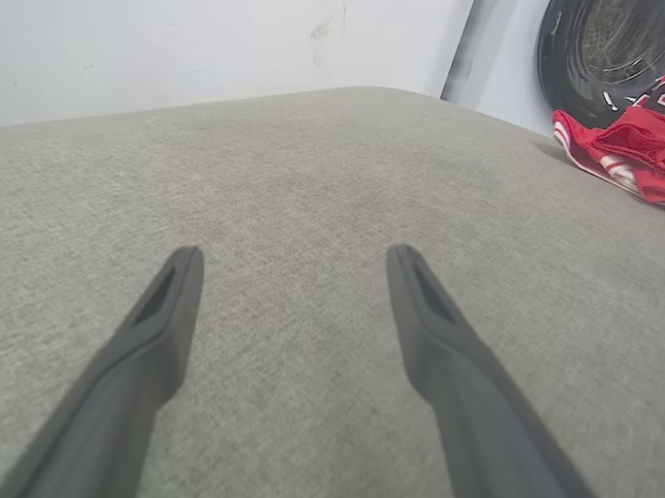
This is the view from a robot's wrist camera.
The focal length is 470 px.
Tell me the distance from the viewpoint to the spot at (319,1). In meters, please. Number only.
0.675
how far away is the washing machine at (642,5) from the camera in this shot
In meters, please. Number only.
0.838
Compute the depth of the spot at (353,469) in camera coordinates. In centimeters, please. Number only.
12.2
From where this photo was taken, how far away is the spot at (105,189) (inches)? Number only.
8.3
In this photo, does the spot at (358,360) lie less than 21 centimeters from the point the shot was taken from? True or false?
True.
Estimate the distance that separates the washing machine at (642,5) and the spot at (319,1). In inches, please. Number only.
24.2
